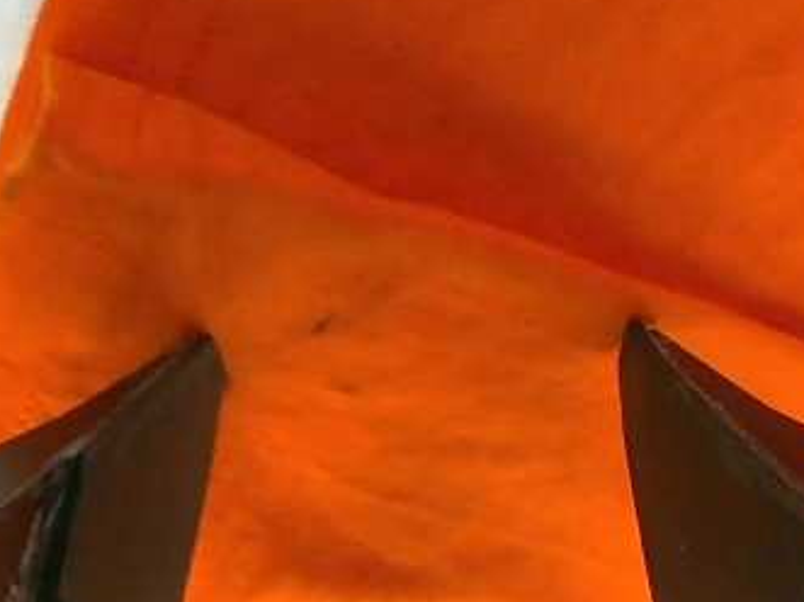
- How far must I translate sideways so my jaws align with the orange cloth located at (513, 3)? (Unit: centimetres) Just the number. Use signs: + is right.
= 1.4
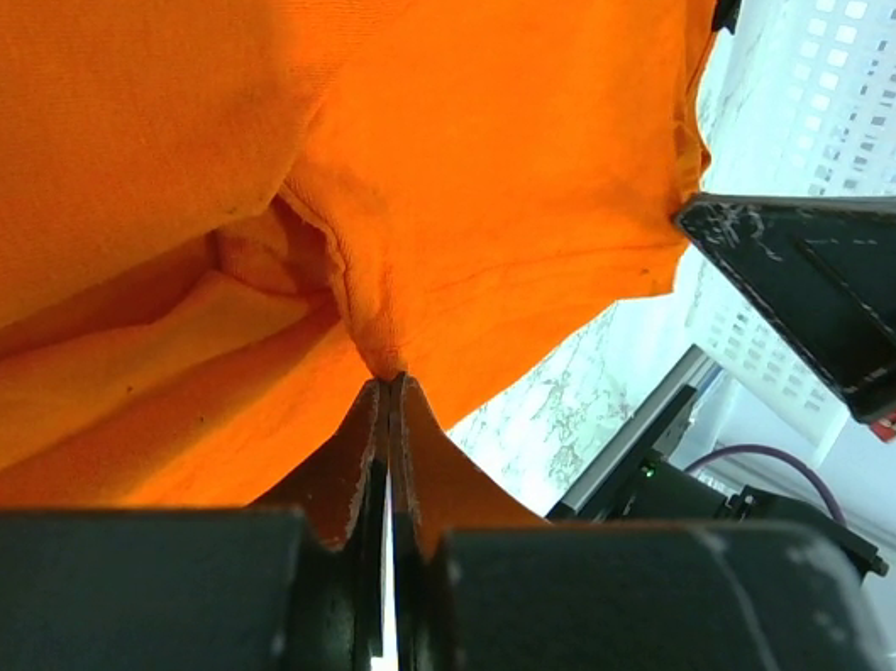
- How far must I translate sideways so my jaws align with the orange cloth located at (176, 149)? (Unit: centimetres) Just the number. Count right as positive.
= -3.1
